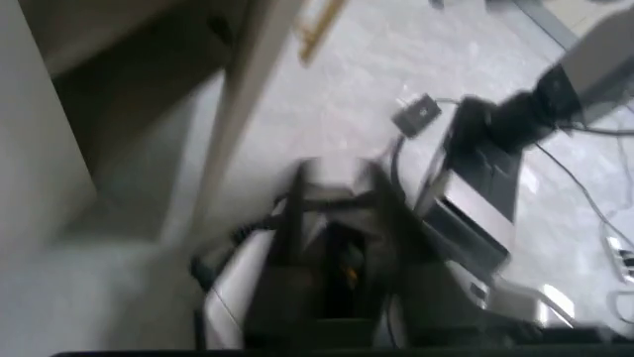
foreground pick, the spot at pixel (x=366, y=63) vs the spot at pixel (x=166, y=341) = spot at pixel (x=166, y=341)
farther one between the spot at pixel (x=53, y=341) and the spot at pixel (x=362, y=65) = spot at pixel (x=362, y=65)
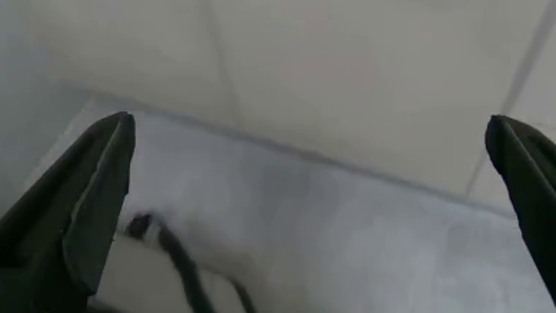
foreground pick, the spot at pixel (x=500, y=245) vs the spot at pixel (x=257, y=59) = spot at pixel (x=257, y=59)
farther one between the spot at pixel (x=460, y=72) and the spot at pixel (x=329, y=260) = spot at pixel (x=329, y=260)
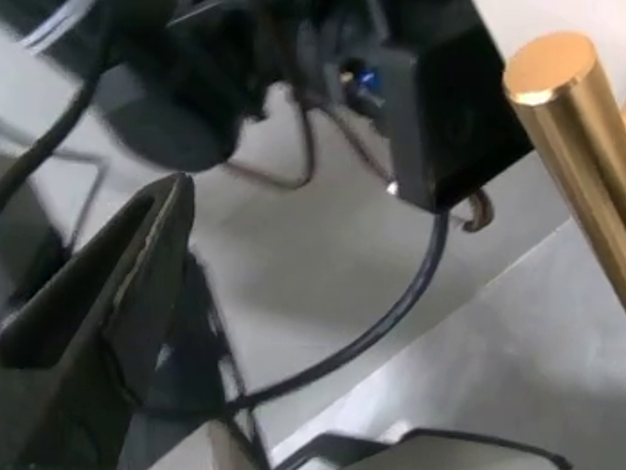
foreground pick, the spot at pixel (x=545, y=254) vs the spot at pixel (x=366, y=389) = spot at pixel (x=545, y=254)
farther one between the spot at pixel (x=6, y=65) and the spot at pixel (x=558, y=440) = spot at pixel (x=558, y=440)
